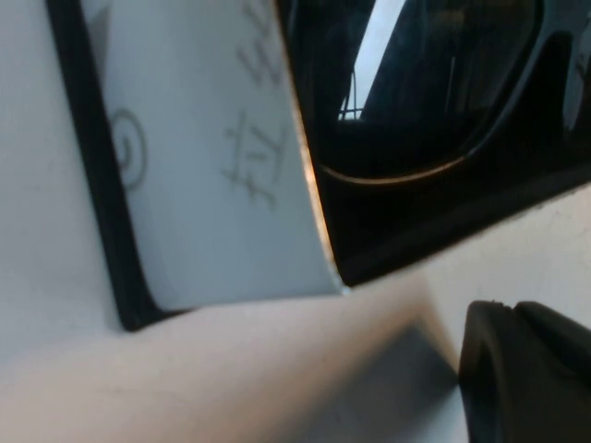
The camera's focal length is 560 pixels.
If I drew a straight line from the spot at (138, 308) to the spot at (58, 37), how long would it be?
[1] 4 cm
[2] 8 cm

1

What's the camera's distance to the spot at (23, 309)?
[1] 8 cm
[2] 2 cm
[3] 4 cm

1

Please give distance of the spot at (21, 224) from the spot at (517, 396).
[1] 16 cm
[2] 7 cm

2

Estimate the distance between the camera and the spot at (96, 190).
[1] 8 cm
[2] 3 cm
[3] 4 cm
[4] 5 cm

1

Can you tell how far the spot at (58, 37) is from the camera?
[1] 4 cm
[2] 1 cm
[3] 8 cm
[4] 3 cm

3

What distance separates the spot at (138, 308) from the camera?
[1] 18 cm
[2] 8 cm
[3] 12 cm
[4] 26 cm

2

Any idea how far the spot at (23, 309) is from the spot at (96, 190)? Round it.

2 cm

